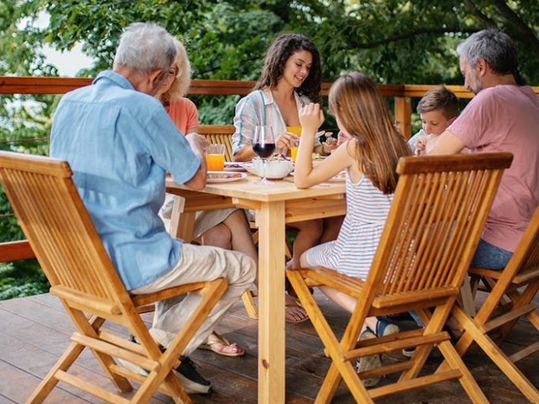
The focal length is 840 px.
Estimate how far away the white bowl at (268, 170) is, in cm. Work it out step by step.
Edge pixels: (248, 168), (292, 168)
Physical size ≈ 15.8 cm
Apparent size = 292 − 248 = 44 px
Distance from the camera = focal length × physical size ÷ apparent size = 840 × 15.8 ÷ 44 = 301.6 cm
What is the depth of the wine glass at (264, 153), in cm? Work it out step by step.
Edge pixels: (254, 128), (266, 179)
Physical size ≈ 19.2 cm
Apparent size = √((266 − 254)² + (179 − 128)²) = 52 px
Distance from the camera = focal length × physical size ÷ apparent size = 840 × 19.2 ÷ 52 = 310.2 cm
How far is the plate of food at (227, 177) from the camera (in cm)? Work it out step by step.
Edge pixels: (207, 177), (246, 177)
Physical size ≈ 14.4 cm
Apparent size = 246 − 207 = 39 px
Distance from the camera = focal length × physical size ÷ apparent size = 840 × 14.4 ÷ 39 = 310.2 cm
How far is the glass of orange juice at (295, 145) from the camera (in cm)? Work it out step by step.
Edge pixels: (292, 126), (294, 161)
Physical size ≈ 14.3 cm
Apparent size = √((294 − 292)² + (161 − 126)²) = 35 px
Distance from the camera = focal length × physical size ÷ apparent size = 840 × 14.3 ÷ 35 = 343.2 cm
